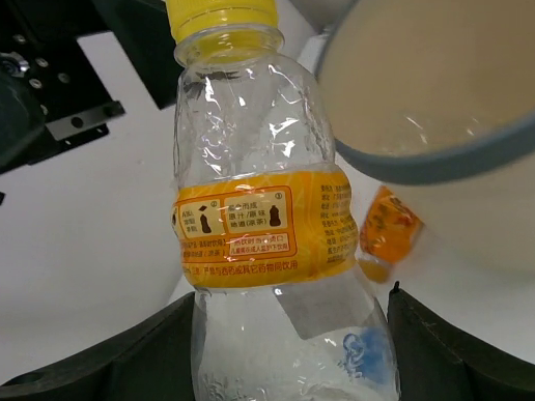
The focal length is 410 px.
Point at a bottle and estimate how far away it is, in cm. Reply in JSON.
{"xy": [294, 368], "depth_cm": 11.0}
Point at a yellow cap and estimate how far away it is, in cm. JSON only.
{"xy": [191, 12], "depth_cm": 10.9}
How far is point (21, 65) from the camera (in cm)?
20.8
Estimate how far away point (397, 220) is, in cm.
48.6
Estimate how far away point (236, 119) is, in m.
0.109
